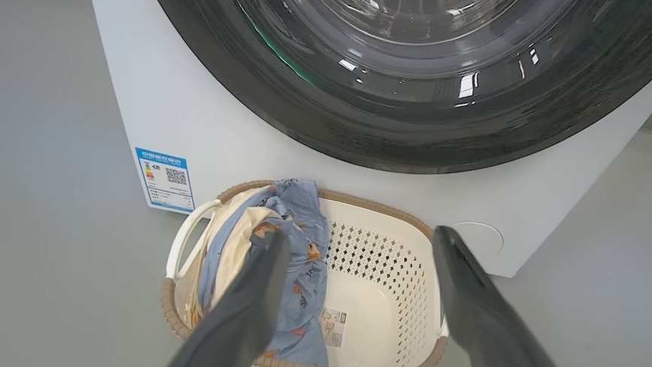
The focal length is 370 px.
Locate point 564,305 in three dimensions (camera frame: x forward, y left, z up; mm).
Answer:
(574, -398, -206)

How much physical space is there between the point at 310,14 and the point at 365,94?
9.7 cm

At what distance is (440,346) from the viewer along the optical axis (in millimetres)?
358

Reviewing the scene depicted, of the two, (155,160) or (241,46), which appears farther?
(155,160)

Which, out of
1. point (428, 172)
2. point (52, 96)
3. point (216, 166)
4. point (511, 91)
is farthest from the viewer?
point (52, 96)

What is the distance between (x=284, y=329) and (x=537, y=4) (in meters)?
0.435

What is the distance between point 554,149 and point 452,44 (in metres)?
0.174

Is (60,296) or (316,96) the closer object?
(316,96)

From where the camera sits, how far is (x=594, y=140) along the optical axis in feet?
1.254

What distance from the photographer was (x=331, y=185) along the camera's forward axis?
49.2 centimetres

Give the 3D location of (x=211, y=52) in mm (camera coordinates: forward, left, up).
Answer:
(359, 109, 123)

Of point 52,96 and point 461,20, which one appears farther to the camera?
point 52,96

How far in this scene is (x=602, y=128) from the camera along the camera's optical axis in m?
0.371

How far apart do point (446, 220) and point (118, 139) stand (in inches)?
23.28

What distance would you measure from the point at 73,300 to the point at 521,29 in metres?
0.602

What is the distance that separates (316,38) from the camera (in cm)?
37.2

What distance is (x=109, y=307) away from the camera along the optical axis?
48.7cm

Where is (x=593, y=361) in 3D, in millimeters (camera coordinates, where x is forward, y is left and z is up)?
(508, -401, -271)

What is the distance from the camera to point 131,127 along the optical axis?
0.477 metres

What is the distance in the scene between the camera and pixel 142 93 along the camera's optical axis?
439 millimetres

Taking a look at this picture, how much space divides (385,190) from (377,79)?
16.0 centimetres

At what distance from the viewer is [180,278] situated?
0.386m

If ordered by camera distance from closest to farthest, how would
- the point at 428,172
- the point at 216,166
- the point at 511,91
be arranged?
the point at 511,91
the point at 428,172
the point at 216,166
